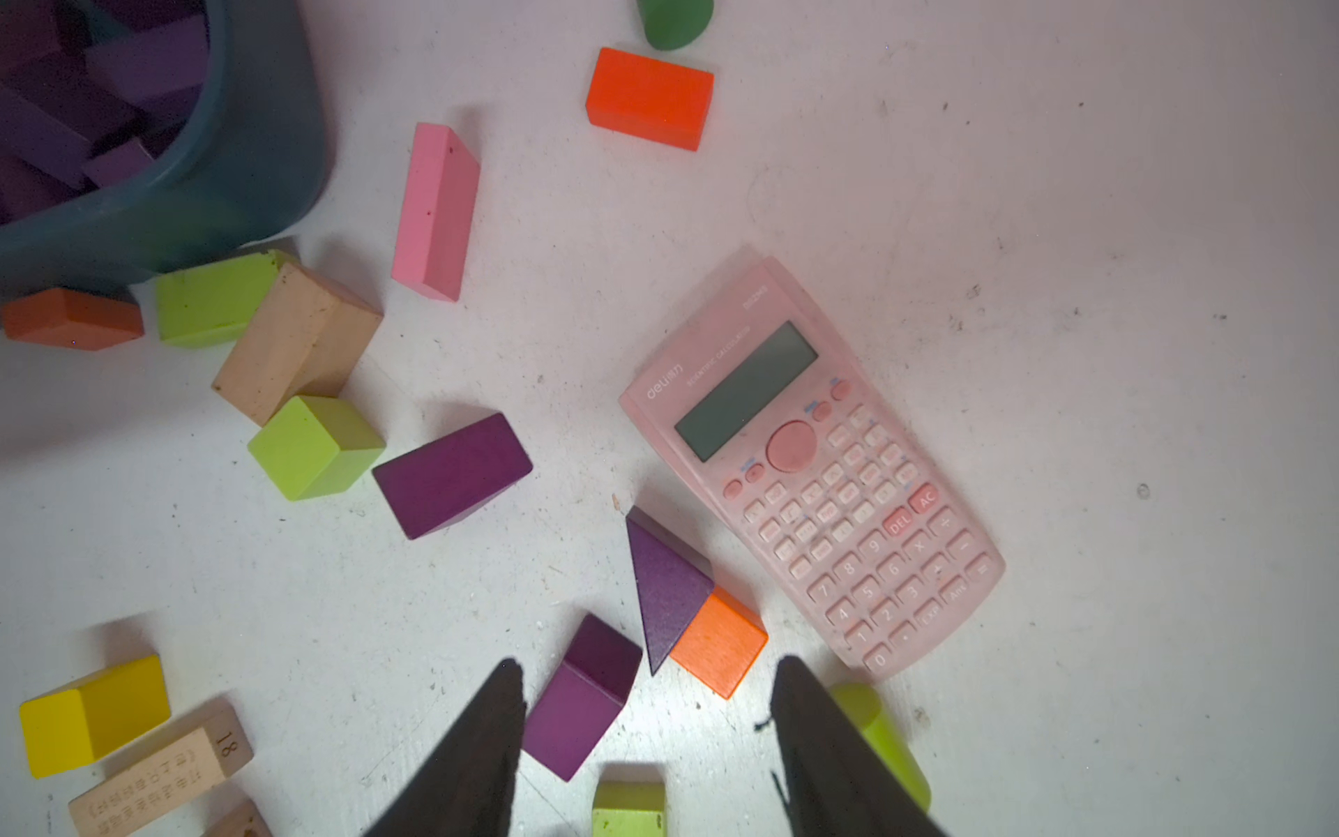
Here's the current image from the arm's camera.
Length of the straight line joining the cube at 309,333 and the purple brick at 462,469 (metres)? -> 0.081 m
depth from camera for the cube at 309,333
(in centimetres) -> 19.1 cm
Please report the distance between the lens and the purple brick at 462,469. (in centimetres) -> 19.4 cm
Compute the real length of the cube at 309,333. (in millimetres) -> 63 mm
